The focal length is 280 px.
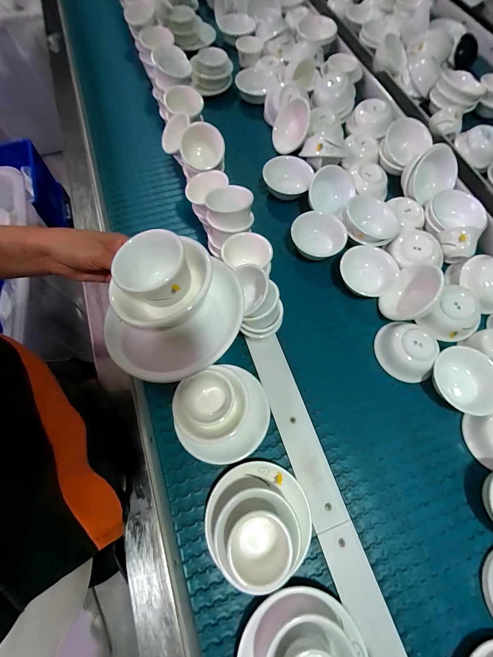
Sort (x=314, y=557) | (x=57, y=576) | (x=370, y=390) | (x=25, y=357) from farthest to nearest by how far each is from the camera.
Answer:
(x=370, y=390) → (x=314, y=557) → (x=25, y=357) → (x=57, y=576)

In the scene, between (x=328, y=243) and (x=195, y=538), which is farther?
(x=328, y=243)

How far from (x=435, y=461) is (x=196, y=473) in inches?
14.95

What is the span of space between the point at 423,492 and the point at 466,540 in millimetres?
80

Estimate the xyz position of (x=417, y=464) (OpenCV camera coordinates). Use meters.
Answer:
(0.272, 0.216, 0.440)

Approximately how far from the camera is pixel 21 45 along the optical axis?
131.6 cm

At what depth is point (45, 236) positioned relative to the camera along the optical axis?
0.293 metres

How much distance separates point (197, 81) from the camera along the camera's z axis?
751 millimetres

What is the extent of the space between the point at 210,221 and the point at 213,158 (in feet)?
0.465

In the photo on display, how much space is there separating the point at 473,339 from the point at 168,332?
525 millimetres

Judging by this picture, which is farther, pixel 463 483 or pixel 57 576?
pixel 463 483

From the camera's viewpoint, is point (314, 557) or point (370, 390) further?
point (370, 390)

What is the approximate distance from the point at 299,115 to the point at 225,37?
46.3 centimetres

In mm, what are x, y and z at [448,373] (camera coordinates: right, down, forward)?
(343, 77, 470)

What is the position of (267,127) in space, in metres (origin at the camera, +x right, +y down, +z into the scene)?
(0.056, -0.539, 0.740)

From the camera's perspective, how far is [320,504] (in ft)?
1.362

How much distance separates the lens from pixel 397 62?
78.1 cm

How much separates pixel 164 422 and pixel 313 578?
0.307m

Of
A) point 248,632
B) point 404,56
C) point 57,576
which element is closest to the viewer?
point 57,576

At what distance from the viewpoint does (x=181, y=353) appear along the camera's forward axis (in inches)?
11.54

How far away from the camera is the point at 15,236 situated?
0.948ft

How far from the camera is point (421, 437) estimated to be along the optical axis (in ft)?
1.488

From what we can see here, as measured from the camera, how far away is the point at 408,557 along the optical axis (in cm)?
39.8
